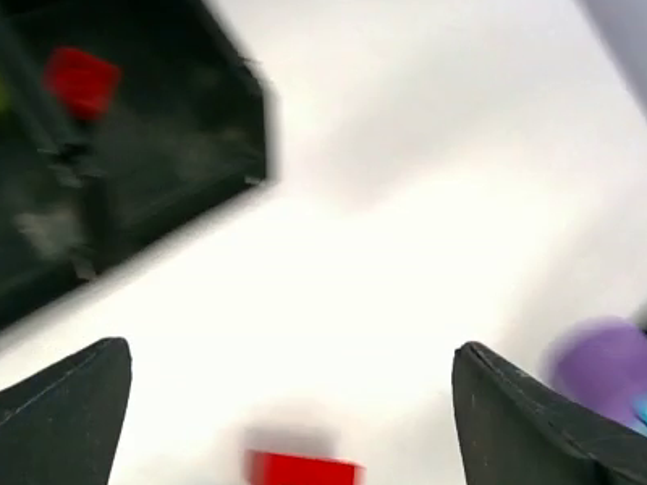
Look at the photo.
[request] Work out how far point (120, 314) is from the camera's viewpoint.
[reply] roughly 375 mm
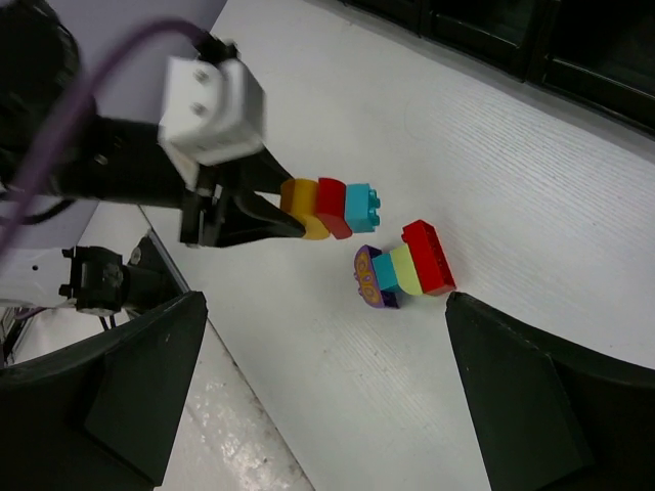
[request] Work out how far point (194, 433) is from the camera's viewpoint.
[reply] roughly 515 mm
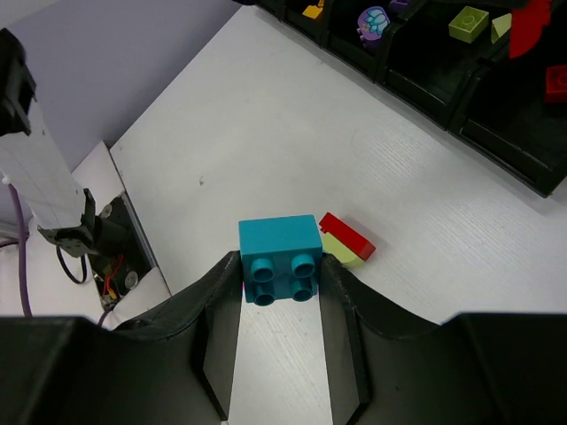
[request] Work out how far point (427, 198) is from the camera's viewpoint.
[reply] roughly 397 mm
